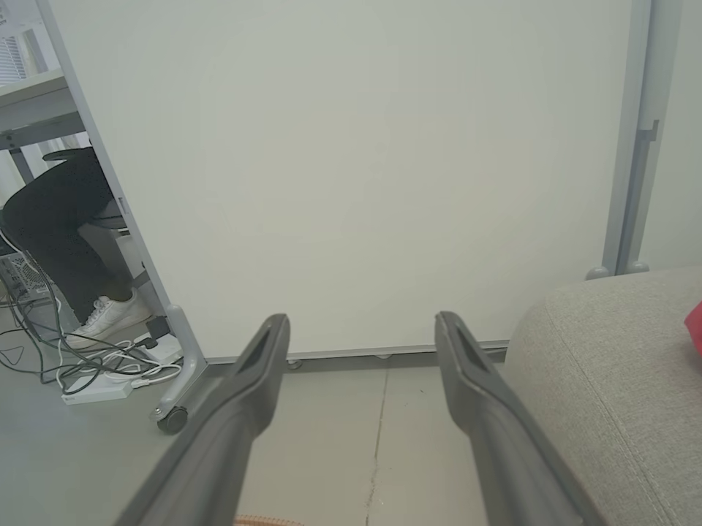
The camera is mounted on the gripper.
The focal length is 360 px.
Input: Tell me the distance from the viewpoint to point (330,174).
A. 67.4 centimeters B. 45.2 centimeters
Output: A
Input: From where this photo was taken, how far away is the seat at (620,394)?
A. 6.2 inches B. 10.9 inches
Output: B
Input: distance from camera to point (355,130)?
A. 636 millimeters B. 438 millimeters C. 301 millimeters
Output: A
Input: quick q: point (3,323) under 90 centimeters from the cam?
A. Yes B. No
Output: B
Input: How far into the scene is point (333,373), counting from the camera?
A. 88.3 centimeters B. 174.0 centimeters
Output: A
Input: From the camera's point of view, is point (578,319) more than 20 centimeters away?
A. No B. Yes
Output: B
